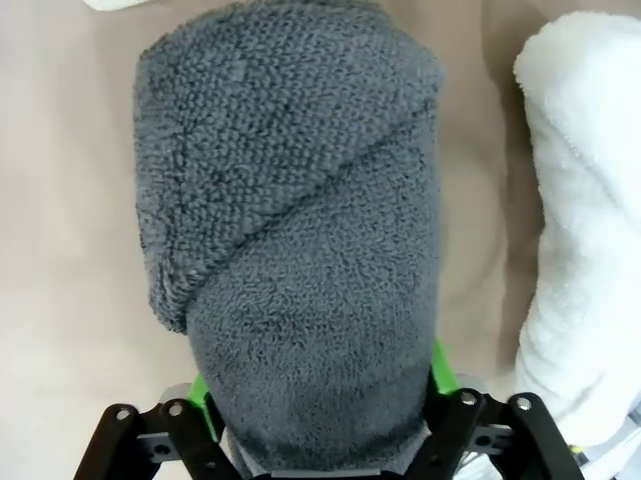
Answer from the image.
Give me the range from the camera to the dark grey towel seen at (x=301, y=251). 8 cm.
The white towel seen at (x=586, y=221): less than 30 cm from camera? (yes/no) Yes.
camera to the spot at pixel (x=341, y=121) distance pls 7 cm.
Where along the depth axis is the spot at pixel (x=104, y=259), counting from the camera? 14 cm.
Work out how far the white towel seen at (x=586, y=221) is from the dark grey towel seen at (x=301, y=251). 11 cm.
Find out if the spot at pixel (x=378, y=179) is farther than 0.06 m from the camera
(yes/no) Yes.
